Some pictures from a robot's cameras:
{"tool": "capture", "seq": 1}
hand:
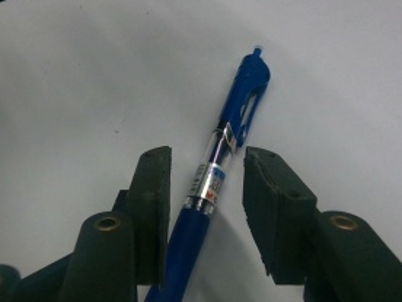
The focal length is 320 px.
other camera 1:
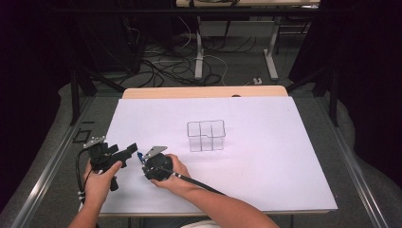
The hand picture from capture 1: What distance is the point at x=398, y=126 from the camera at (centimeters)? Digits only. 14.8
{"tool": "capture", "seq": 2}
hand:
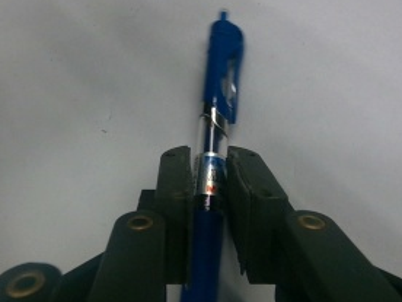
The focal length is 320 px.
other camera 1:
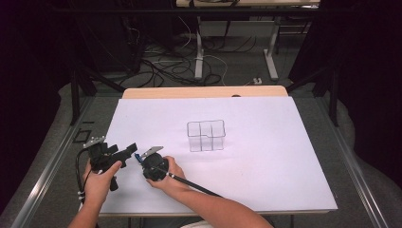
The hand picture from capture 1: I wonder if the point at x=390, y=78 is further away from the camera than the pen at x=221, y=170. Yes
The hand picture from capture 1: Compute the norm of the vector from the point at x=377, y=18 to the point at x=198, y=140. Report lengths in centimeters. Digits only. 13.0
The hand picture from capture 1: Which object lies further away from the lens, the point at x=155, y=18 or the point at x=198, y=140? point at x=155, y=18
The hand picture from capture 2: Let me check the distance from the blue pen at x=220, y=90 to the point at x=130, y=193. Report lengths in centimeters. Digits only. 5.1
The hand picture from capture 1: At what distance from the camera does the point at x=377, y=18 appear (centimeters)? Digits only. 18.7
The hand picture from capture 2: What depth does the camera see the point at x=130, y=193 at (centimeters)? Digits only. 11.8
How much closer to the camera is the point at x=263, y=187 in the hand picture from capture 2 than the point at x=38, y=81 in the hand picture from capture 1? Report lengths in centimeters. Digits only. 9.2
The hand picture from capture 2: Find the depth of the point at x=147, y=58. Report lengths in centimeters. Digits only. 14.7
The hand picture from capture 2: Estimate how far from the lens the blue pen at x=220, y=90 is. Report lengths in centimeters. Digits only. 11.9
